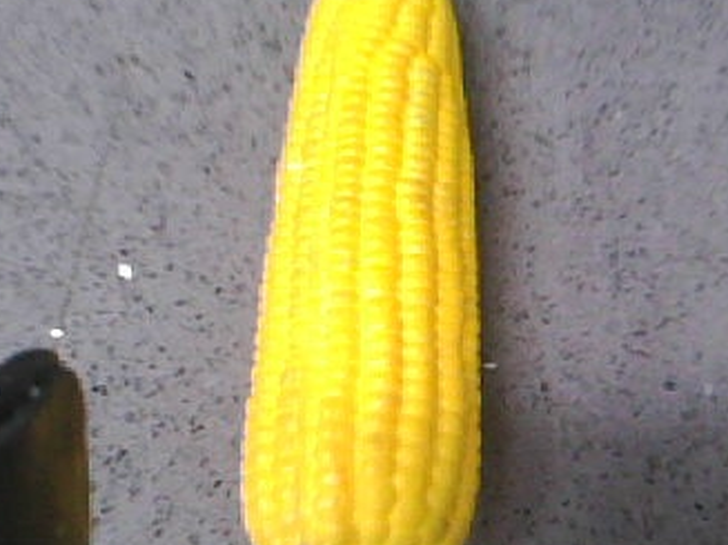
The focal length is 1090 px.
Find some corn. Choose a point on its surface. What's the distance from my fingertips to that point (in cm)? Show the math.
Where the fingertips would meet: pixel (448, 421), depth ≈ 11.7 cm
Corn: pixel (366, 392), depth ≈ 22.6 cm
Forward = object depth − fingertip depth = 22.6 − 11.7 = 10.9 cm
Right of the fingertips ≈ -1.4 cm
Down from the fingertips ≈ 2.4 cm
Distance = √(forward² + right² + down²) = √(10.9² + (-1.4)² + 2.4²) = 11.2 cm
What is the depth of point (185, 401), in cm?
27.3
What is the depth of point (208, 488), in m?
0.262
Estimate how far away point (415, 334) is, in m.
0.234
